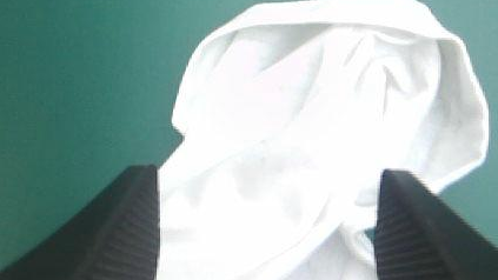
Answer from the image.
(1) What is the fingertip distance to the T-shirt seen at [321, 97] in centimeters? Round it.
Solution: 10
